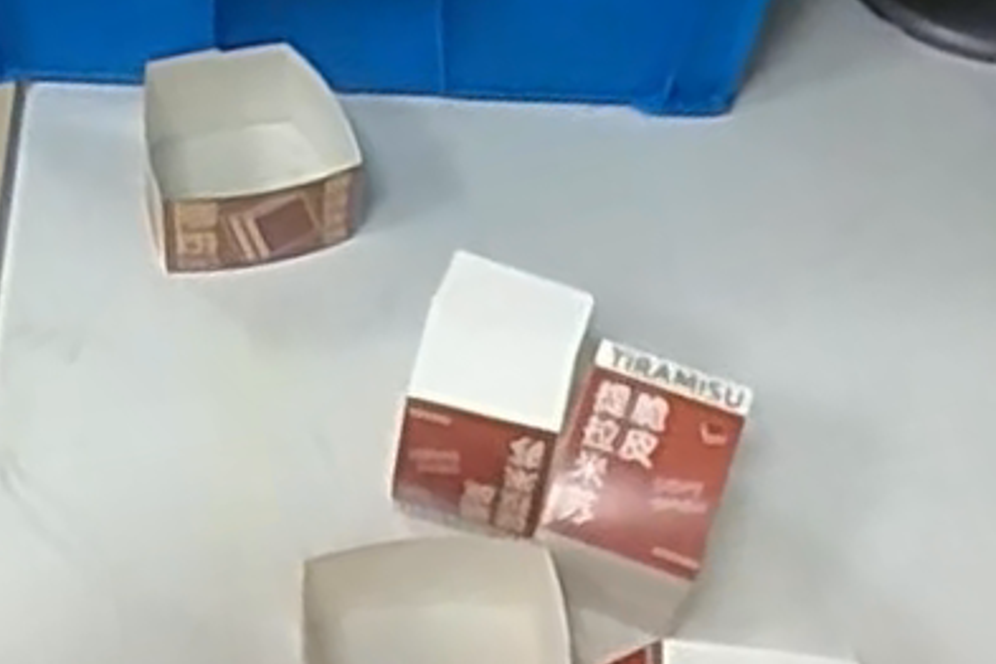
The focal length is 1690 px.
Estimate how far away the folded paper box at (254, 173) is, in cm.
81.3
